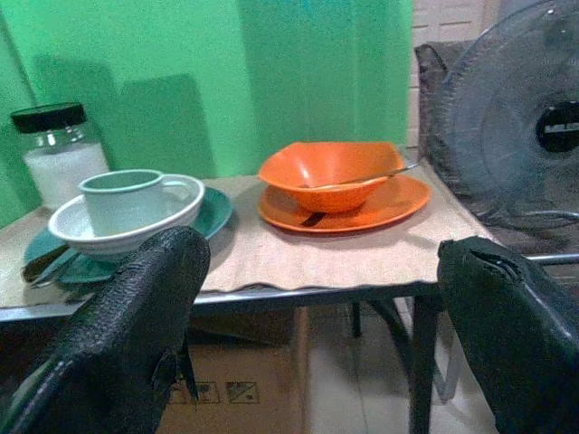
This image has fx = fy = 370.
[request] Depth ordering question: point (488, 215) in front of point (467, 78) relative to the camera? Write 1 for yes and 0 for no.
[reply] 0
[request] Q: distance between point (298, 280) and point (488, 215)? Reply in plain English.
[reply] Approximately 71.7 cm.
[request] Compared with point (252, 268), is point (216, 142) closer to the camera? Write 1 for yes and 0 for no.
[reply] 0
